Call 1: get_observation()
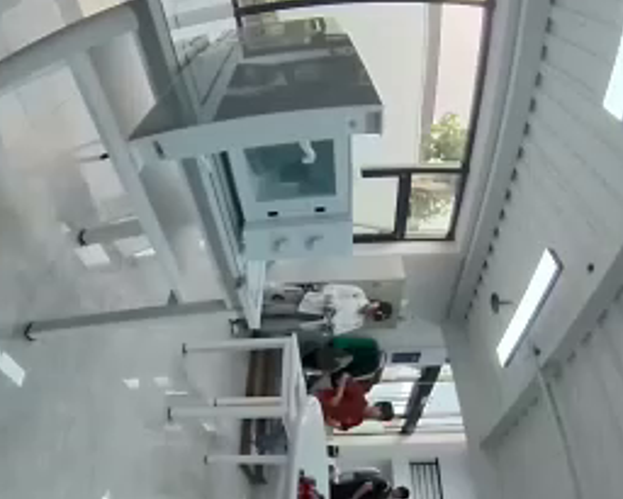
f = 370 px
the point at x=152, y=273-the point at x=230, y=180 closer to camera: The point at x=230, y=180.
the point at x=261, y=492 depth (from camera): 2.84 m.
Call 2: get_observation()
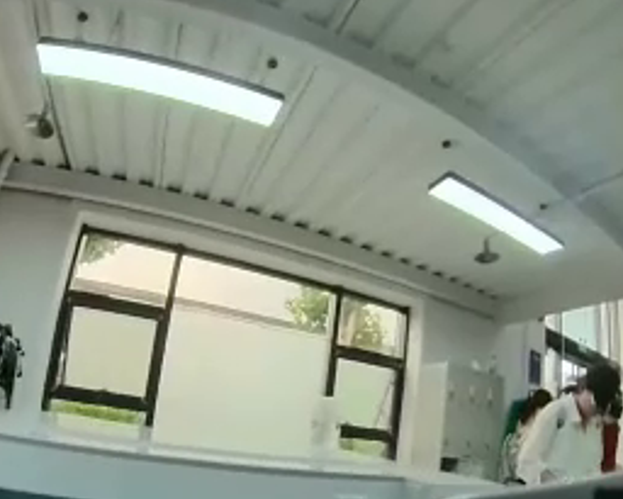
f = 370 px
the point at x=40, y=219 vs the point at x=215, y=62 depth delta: 0.67 m.
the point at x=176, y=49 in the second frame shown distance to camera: 1.83 m.
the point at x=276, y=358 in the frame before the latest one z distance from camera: 3.46 m.
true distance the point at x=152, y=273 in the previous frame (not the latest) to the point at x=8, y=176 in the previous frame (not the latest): 0.91 m.
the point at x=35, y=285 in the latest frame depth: 2.37 m.
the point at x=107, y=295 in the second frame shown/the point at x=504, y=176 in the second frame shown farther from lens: The point at x=107, y=295 in the second frame shown.
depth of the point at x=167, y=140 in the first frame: 0.32 m.
